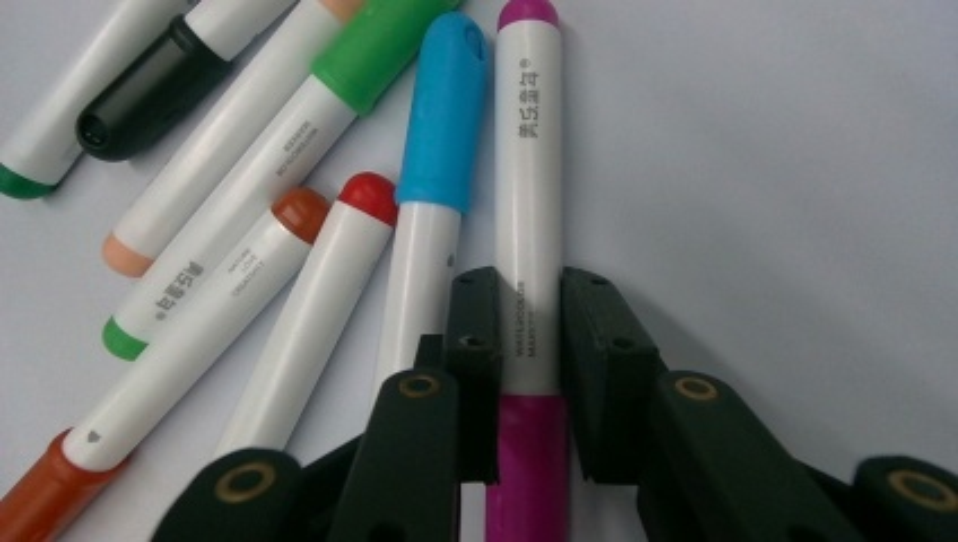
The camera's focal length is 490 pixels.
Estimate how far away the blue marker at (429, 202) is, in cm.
11.0
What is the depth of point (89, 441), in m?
0.124
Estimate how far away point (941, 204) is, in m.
0.098
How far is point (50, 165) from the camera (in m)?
0.146
